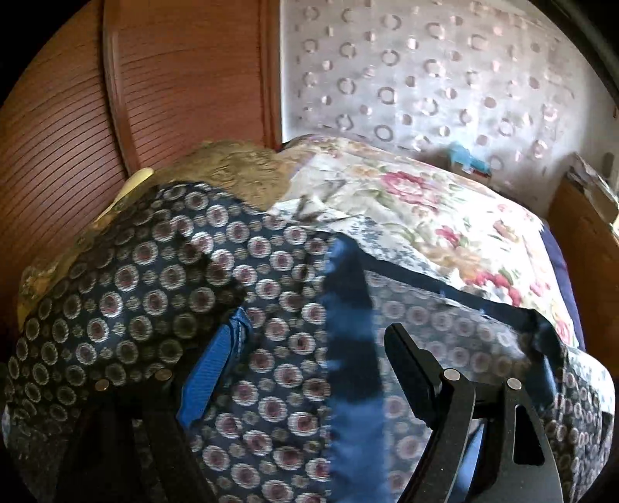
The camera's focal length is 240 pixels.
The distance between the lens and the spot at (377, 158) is 1.03 meters.
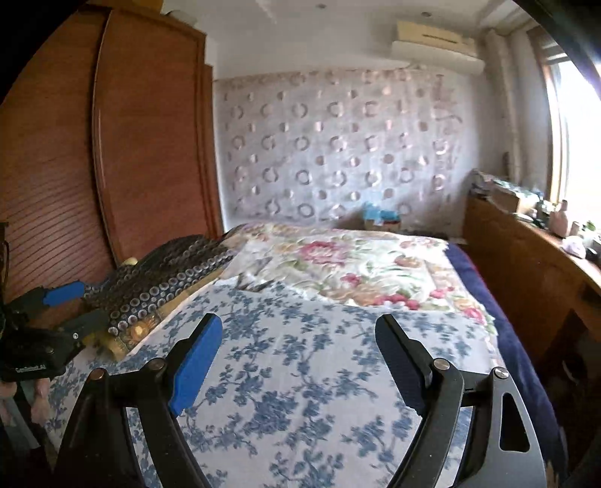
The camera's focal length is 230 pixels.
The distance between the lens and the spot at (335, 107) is 1.67 meters.
